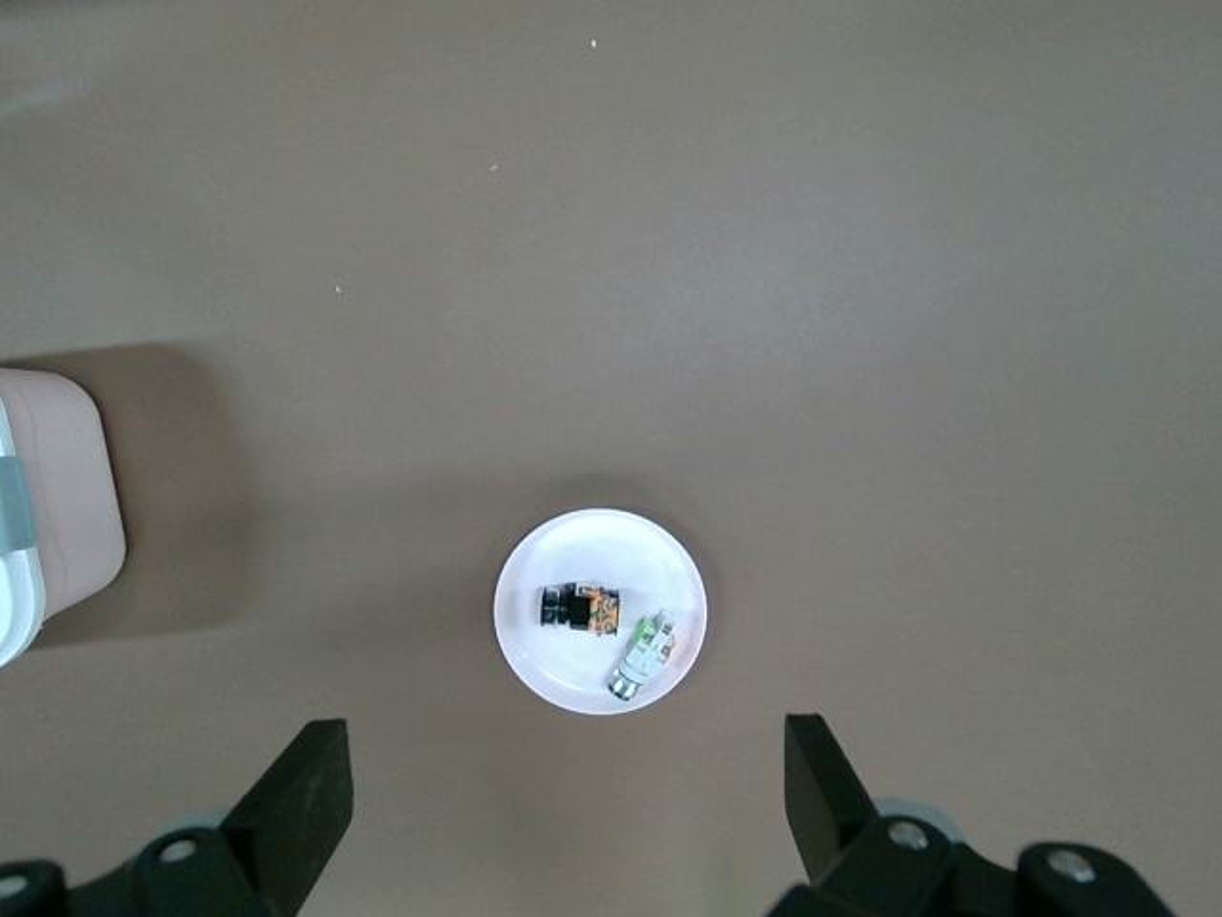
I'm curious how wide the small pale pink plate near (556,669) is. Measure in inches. Best guess: 7.3 in.
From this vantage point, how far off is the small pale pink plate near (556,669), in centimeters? Close to 65.9 cm.
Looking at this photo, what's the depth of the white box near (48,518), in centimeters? Looks like 55.0 cm.
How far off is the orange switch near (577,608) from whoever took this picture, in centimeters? The orange switch near (577,608) sits about 63.4 cm away.
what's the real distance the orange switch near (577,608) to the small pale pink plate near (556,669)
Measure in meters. Close to 0.068 m.
